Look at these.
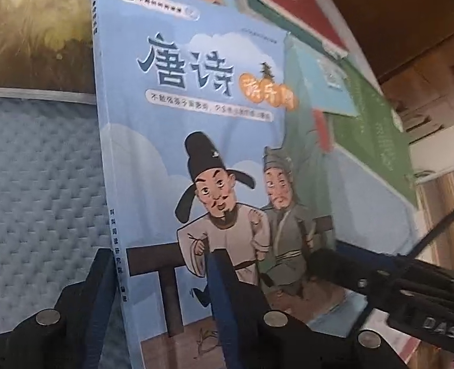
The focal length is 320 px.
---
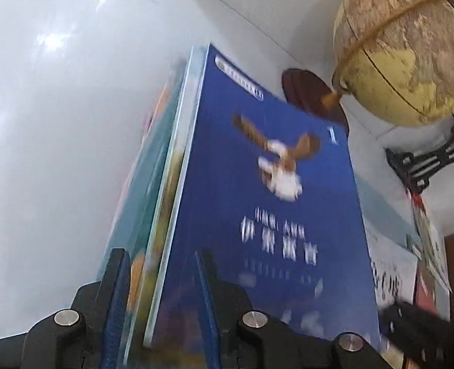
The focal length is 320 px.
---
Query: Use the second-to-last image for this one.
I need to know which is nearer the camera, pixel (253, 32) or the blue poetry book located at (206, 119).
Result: The blue poetry book located at (206, 119)
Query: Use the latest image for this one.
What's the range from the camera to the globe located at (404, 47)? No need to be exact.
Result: 258mm
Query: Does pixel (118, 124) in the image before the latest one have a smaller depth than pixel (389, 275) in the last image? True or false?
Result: True
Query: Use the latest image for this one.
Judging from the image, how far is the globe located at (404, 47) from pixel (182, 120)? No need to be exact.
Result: 233mm
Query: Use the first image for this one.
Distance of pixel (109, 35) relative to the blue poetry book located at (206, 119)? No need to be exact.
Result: 61mm
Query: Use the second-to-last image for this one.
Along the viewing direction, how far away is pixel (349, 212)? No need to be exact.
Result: 258mm
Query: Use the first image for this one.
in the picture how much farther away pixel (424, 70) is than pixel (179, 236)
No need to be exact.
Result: 399mm
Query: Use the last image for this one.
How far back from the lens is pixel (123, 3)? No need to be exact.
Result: 284mm
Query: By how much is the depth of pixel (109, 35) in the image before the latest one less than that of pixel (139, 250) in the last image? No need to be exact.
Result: 27mm
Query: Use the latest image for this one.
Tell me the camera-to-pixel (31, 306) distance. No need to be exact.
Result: 140mm
